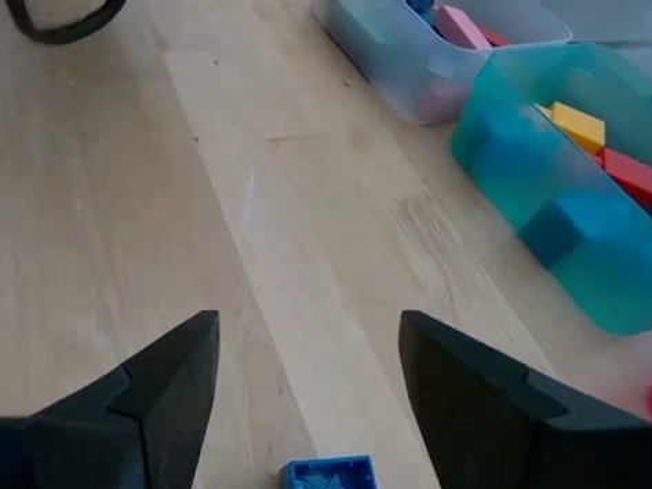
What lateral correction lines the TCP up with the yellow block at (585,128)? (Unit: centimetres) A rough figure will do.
21 cm right.

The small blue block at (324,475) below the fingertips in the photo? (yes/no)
Yes.

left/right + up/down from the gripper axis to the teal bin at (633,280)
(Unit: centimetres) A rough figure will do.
18 cm right, then 4 cm down.

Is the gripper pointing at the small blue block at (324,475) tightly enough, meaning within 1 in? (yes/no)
No.

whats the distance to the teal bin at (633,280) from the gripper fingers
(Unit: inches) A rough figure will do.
8 in.

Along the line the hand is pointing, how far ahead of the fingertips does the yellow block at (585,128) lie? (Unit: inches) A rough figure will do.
9 in.

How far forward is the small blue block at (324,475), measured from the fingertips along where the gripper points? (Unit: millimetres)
31 mm.

